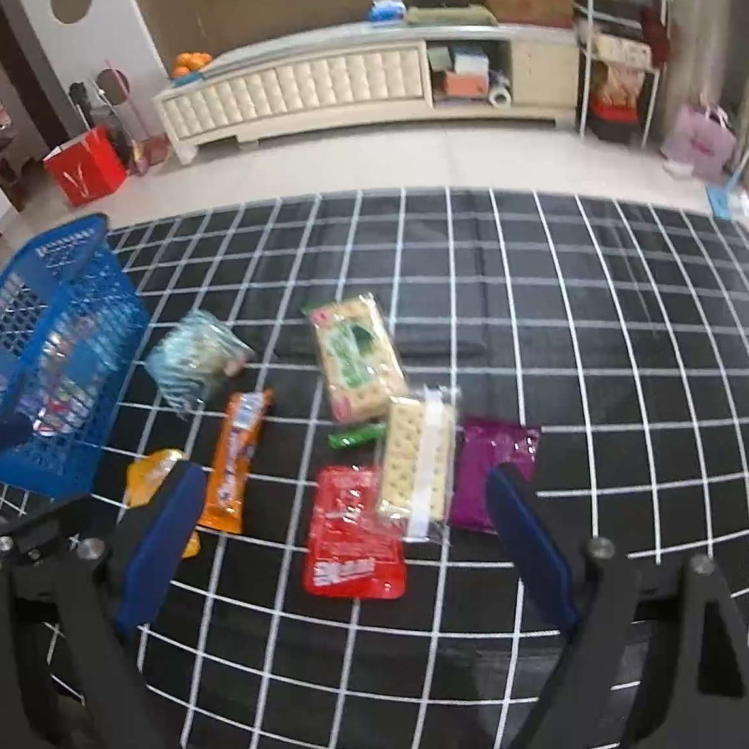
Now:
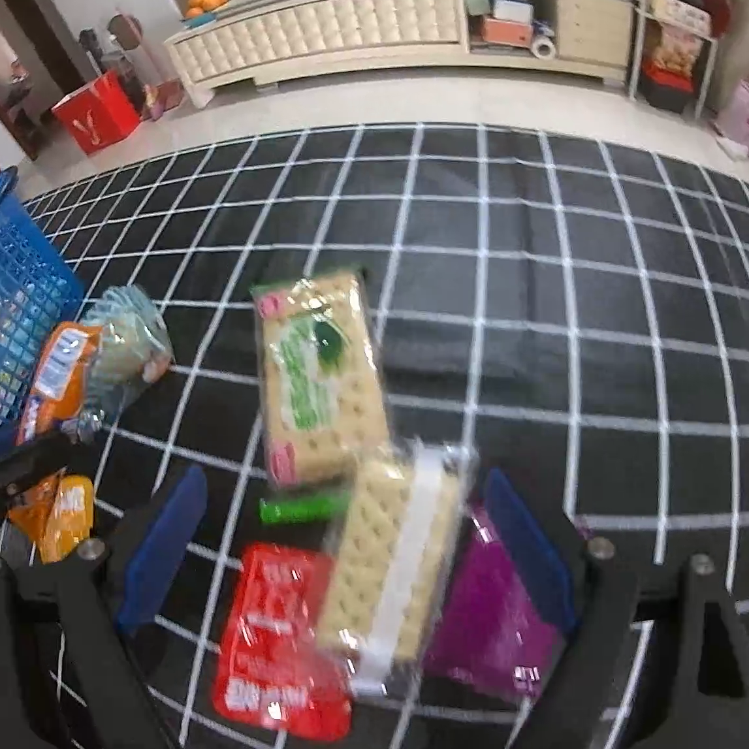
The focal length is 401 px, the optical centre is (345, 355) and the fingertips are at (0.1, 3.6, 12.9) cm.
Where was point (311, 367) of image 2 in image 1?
[353, 352]
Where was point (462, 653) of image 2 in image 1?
[472, 513]
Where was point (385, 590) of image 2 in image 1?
[417, 473]
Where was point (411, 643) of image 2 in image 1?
[439, 507]
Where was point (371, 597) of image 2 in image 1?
[409, 477]
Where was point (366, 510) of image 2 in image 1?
[400, 425]
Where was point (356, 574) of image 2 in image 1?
[399, 464]
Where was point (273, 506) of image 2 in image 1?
[338, 437]
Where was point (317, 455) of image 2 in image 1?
[364, 402]
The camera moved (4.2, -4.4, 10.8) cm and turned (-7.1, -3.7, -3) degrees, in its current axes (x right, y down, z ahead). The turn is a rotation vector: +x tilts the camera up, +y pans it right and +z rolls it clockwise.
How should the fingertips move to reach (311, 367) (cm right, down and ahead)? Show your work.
In image 1: (353, 352)
Lens distortion: small
Corrected for the turn = (353, 352) rotated by (7.1, 3.7, 3) degrees = (381, 303)
Disparity in x = 381 - 311 = 70 px
Pixels from centre = 381 - 345 = 36 px
Depth = (focal length * move right - pixels from centre * move ahead) / disparity = (401 * 4.2 - 36 * 10.8) / 70 = (1684.2 - 388.8) / 70 = 1295.4 / 70 = 18.5 cm
Right of the camera = (x - centre x) * depth / focal length = (311 - 345) * 18.5 / 401 = -1.6 cm
Down from the camera = (y - centre y) * depth / focal length = (367 - 355) * 18.5 / 401 = 0.6 cm
Offset = (right, down, depth) - fingertips = (-1.6, 0.6, 18.5) - (0.1, 3.6, 12.9) = (-1.7, -3.0, 5.6) cm
If I closed now, would that point be between the fingertips? no
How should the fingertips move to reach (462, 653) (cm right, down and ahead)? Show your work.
In image 1: (472, 513)
Lens distortion: too large to triangulate
Depth: about 12.0 cm
Right of the camera: about 4.6 cm
Down from the camera: about 11.7 cm
Offset = (right, down, depth) - fingertips = (4.6, 11.7, 12.0) - (0.1, 3.6, 12.9) = (4.5, 8.1, -0.9) cm
If I closed now, would that point be between the fingertips? no
